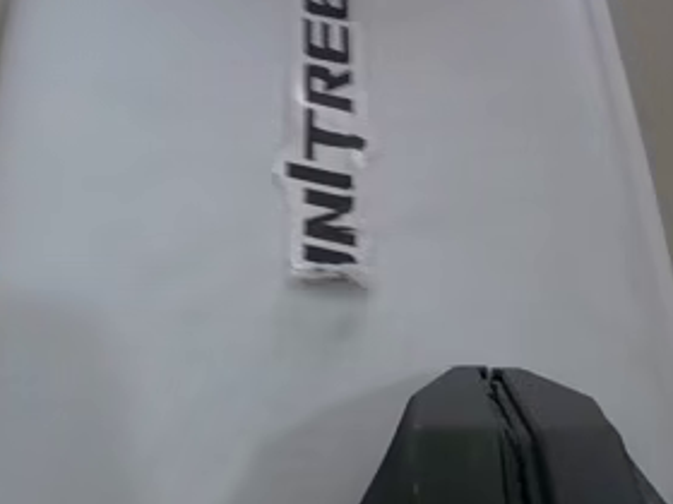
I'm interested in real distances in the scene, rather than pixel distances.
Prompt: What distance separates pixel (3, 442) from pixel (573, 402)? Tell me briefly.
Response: roughly 0.055 m

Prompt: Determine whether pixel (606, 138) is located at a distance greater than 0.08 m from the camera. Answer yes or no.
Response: Yes

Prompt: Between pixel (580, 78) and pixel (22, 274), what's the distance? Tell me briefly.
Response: roughly 0.074 m

